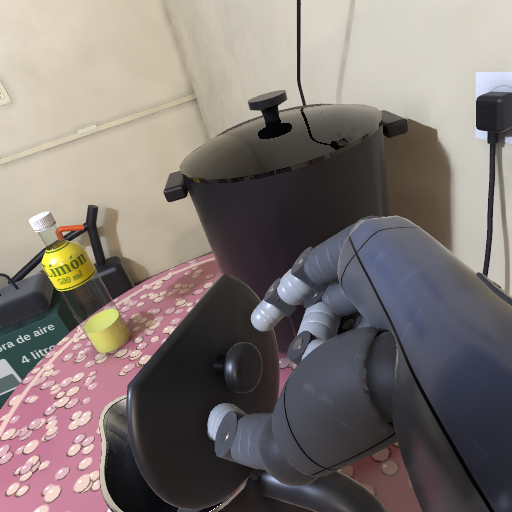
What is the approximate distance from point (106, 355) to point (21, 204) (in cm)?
156.9

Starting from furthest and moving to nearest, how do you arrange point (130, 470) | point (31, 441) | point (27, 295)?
point (27, 295) > point (31, 441) > point (130, 470)

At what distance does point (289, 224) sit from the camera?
46.3cm

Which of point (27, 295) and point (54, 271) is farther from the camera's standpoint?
point (27, 295)

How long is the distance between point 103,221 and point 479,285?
2.202 metres

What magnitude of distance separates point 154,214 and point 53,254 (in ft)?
5.215

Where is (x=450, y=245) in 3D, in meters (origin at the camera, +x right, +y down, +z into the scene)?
(0.308, -0.017, 0.628)

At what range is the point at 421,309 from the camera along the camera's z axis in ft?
0.298

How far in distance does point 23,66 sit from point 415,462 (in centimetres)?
214.8

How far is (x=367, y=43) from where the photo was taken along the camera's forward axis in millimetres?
621

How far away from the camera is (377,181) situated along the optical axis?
1.617 feet

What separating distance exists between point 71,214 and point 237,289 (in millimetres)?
2060

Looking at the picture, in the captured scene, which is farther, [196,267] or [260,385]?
[196,267]

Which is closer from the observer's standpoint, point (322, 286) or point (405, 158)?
point (322, 286)

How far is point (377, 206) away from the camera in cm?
50.4

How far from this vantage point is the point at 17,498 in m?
0.513

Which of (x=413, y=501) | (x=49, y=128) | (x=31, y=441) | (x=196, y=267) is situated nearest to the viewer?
(x=413, y=501)

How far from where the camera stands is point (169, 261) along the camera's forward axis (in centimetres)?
233.0

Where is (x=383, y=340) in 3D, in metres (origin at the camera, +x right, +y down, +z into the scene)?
(0.031, 0.021, 0.097)

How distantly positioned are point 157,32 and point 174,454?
2072mm

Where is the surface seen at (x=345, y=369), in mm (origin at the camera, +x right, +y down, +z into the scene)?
(22, 27, 96)

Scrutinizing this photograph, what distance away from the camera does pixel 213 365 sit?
7.82 inches

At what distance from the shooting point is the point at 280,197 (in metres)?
0.446
